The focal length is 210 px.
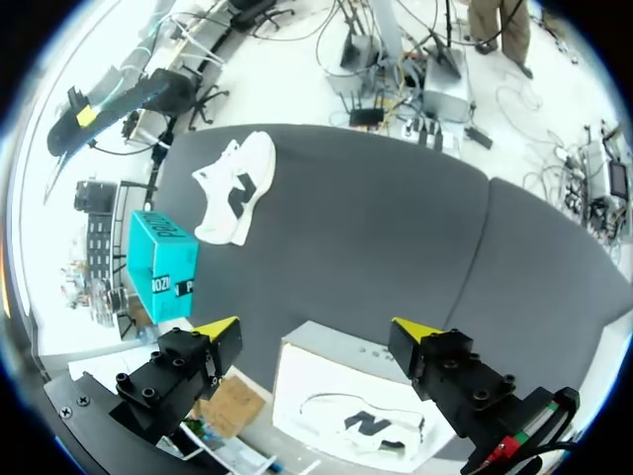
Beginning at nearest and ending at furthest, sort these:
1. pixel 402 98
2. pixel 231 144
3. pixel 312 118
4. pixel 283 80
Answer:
pixel 231 144 → pixel 402 98 → pixel 312 118 → pixel 283 80

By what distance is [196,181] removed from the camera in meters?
0.618

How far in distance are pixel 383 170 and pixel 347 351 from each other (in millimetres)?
337

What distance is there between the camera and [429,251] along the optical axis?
13.01 inches

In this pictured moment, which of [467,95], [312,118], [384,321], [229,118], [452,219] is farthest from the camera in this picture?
[229,118]

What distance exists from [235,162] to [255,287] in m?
0.299

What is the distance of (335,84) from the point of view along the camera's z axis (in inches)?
36.50

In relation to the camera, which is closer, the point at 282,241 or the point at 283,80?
the point at 282,241

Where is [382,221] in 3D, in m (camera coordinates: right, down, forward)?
(0.119, -0.040, 0.368)

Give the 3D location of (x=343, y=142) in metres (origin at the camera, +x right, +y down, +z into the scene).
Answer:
(0.056, -0.211, 0.399)

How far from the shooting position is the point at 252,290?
496mm

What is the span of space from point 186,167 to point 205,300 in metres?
0.505

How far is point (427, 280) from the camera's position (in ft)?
1.086

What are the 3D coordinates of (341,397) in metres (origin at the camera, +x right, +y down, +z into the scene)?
(0.056, 0.349, 0.376)

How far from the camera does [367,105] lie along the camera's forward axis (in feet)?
3.264

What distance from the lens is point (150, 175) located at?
7.518 ft

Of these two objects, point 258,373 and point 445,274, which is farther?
point 258,373

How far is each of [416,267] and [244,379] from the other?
6.336 feet

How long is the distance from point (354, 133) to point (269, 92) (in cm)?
160.6

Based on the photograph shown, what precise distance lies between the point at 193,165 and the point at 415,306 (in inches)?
31.83

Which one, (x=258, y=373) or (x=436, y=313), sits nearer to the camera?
(x=436, y=313)

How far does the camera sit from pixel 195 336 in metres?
0.074

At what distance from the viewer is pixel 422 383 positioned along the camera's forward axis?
0.064m
